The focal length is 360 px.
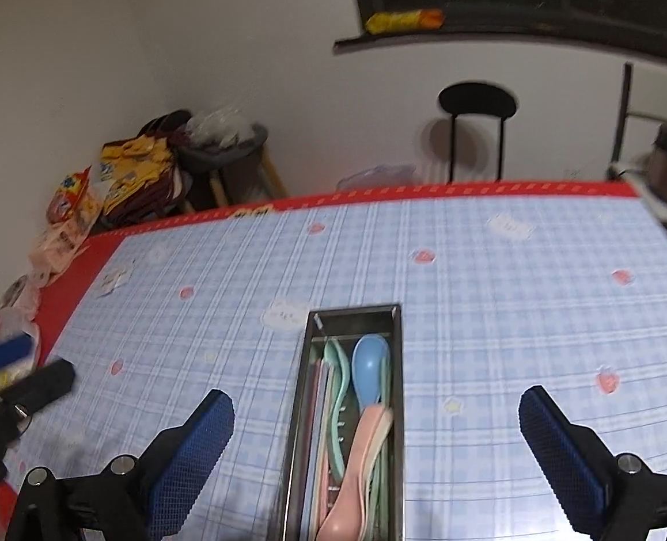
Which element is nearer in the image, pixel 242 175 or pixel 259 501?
pixel 259 501

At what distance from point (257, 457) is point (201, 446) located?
0.251 metres

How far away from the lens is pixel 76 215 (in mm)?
776

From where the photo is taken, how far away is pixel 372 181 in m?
1.303

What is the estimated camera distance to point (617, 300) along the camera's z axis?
316 mm

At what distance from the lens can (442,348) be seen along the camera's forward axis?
343 mm

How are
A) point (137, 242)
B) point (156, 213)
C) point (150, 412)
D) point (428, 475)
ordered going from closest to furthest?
point (428, 475)
point (150, 412)
point (137, 242)
point (156, 213)

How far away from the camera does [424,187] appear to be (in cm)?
56.9

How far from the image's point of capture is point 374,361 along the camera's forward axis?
0.334 metres

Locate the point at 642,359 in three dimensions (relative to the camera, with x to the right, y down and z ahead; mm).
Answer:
(318, 90, 255)

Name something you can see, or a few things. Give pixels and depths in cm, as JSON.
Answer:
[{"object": "pink spoon", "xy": [345, 517], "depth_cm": 23.0}, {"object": "blue checked tablecloth", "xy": [520, 309], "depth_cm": 35.0}]

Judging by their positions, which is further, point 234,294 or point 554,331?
point 234,294

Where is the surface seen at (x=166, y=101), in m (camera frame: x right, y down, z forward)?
(-0.708, -0.703, 1.236)

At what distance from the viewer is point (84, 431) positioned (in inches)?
14.31

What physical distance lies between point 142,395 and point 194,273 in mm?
221

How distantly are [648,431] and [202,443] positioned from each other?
359 millimetres

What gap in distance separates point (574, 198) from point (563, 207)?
39 mm

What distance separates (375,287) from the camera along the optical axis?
0.430 metres
